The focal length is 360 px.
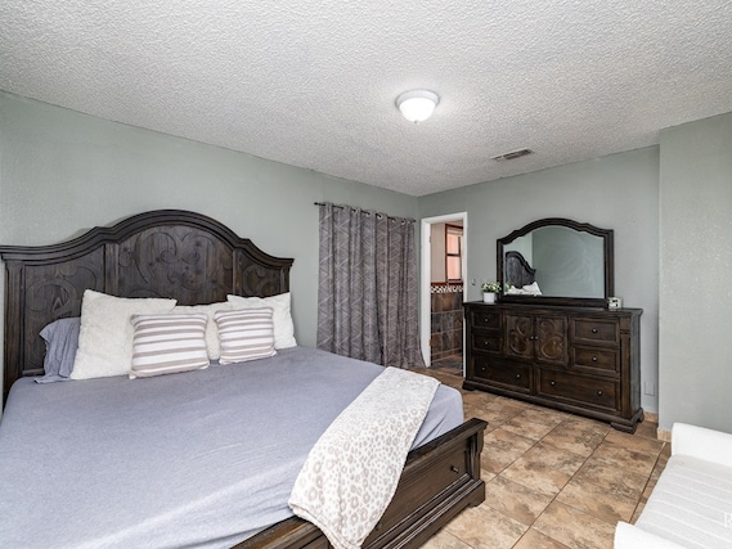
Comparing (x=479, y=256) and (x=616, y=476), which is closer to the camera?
(x=616, y=476)

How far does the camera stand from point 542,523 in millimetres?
1831

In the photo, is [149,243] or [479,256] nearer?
[149,243]

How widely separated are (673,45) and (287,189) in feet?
9.93

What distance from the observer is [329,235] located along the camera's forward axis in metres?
3.96

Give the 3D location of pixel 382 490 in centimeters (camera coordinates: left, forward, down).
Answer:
(-7, 141, 85)

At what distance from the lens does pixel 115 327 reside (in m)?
2.27

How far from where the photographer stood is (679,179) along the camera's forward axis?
268 cm

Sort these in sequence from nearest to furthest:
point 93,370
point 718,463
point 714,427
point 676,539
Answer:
point 676,539 < point 718,463 < point 93,370 < point 714,427

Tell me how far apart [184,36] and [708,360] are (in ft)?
12.7

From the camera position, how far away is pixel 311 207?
389 cm

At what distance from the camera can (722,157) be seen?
2.51 meters

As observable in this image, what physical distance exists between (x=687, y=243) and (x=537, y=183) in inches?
60.7

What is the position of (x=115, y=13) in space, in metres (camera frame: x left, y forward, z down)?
(1.10, 1.59, -1.15)

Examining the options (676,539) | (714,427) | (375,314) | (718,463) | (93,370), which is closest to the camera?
(676,539)

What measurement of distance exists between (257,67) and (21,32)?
3.56ft

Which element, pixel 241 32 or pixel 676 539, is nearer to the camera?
pixel 676 539

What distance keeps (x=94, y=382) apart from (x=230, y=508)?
151 cm

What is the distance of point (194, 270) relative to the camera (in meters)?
2.96

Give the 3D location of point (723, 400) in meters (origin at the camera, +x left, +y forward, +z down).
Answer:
(-2.50, 2.49, 0.88)

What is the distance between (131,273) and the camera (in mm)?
2670

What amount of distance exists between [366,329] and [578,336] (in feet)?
7.12

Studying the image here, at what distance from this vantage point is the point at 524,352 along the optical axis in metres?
3.57
